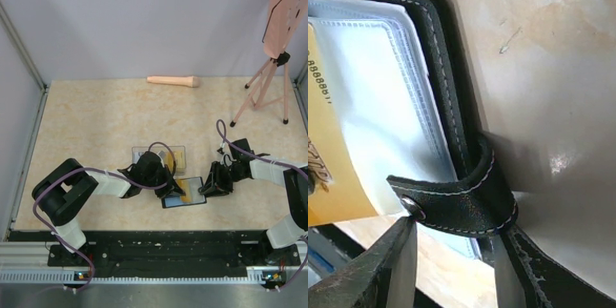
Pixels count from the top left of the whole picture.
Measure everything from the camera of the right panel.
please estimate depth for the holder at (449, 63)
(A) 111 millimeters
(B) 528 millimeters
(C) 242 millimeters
A
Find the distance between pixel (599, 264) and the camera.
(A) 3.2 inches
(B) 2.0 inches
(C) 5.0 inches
C
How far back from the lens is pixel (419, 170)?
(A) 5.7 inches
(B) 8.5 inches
A
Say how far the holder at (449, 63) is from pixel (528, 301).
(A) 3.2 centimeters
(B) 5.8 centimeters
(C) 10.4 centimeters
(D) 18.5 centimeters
B
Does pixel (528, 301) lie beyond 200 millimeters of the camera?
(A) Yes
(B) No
B
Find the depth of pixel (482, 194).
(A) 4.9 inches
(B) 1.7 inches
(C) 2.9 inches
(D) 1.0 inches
A
